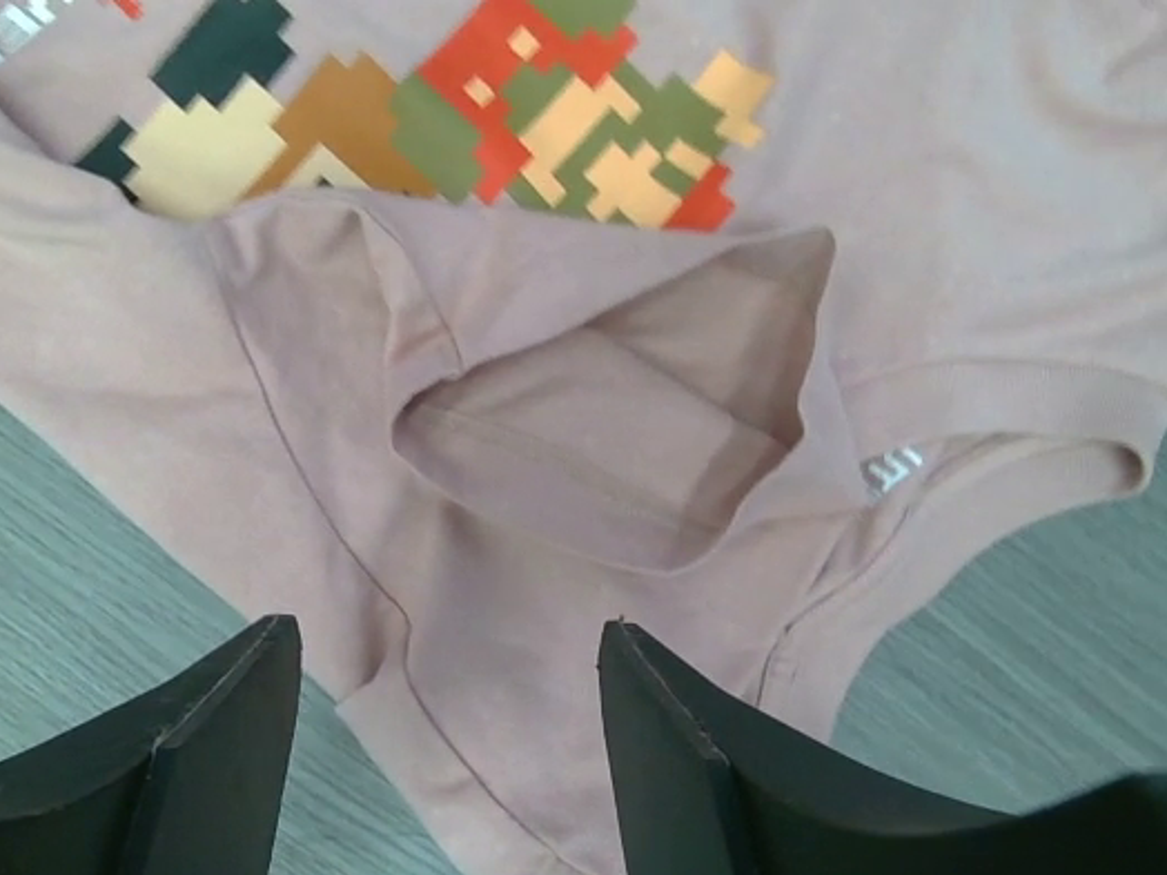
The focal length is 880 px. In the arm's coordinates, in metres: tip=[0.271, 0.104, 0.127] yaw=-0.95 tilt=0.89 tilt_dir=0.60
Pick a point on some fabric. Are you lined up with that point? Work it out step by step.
Fabric: pixel (462, 435)
Where the gripper would land if it went straight down: (442, 601)
Gap right in the picture ≈ 0.004 m
Gap up in the picture ≈ 0.047 m
Picture right, in the arm's axes = (cos(yaw), sin(yaw)) = (cos(-0.95), sin(-0.95)) = (0.582, -0.813)
Picture up, in the arm's axes = (-sin(yaw), cos(yaw)) = (0.813, 0.582)
Move = gap right · picture right + gap up · picture up = 0.004 · (0.582, -0.813) + 0.047 · (0.813, 0.582) = (0.041, 0.024) m
Goal = tip + move = (0.271, 0.104) + (0.041, 0.024) = (0.312, 0.128) m
Distance to move = √(0.041² + 0.024²) = 0.048 m
Lined up (within 0.02 m)? 0.048 ≥ 0.02, so no
